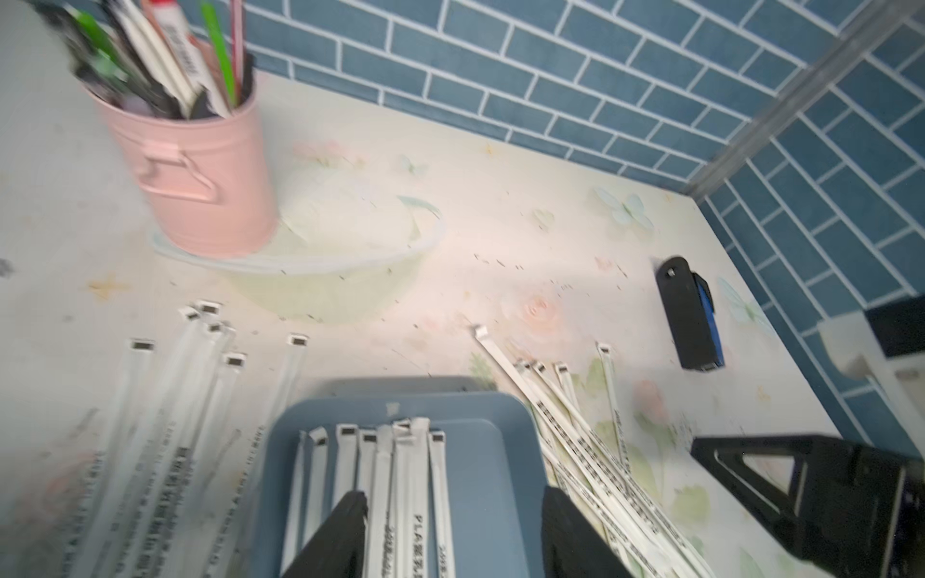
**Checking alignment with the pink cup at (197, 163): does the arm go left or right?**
left

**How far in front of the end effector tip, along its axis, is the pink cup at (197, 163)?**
6.8 inches

